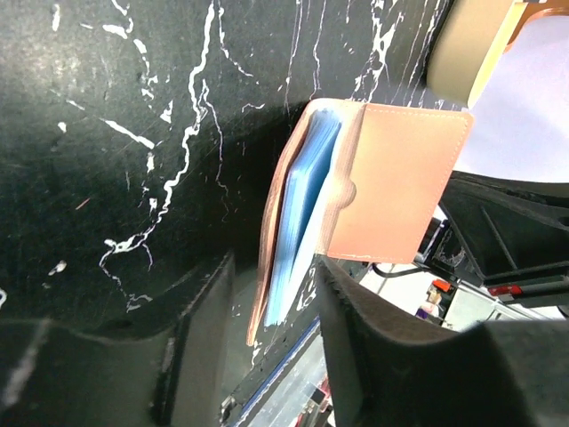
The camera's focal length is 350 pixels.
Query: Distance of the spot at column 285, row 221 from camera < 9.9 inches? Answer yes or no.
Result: Yes
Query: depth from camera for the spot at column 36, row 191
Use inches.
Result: 3.2 inches
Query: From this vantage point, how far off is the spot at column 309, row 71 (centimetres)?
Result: 15.3 centimetres
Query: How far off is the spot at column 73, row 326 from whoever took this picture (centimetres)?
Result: 10.8 centimetres
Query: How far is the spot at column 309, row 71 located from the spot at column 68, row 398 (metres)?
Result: 0.148 metres
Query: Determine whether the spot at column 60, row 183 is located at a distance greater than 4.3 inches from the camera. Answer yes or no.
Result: No
